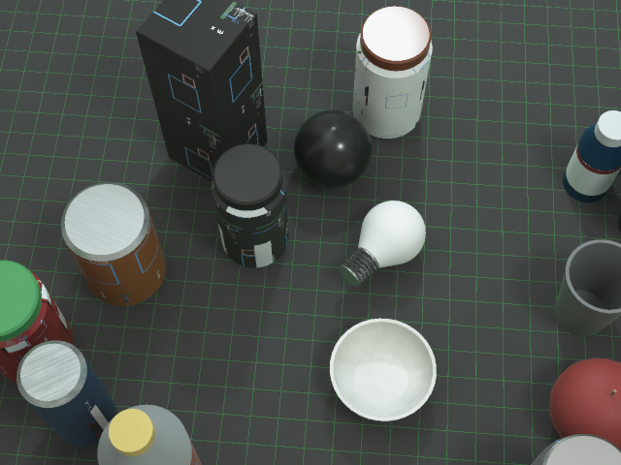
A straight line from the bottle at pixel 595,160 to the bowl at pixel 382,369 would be 26.7 cm long.
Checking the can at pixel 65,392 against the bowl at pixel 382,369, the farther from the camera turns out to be the bowl.
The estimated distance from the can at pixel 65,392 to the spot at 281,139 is 36.1 cm.
